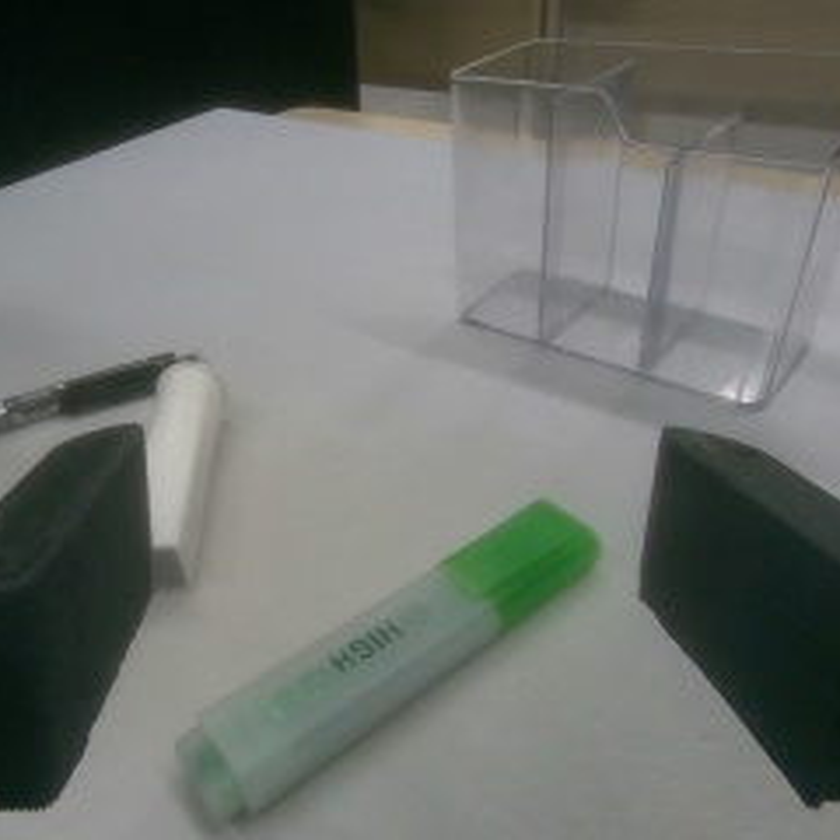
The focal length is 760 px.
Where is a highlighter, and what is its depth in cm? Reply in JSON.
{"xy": [393, 659], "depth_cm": 17.8}
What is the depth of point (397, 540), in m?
0.23
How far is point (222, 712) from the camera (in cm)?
17.1
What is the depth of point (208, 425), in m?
0.26
